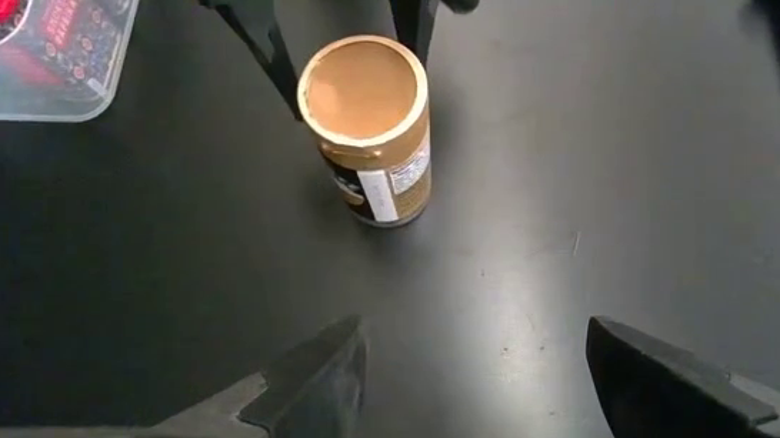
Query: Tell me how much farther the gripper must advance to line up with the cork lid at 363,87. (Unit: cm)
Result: About 12.9 centimeters.
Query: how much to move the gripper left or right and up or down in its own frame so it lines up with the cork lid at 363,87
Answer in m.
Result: Left 0.046 meters; up 0.052 meters.
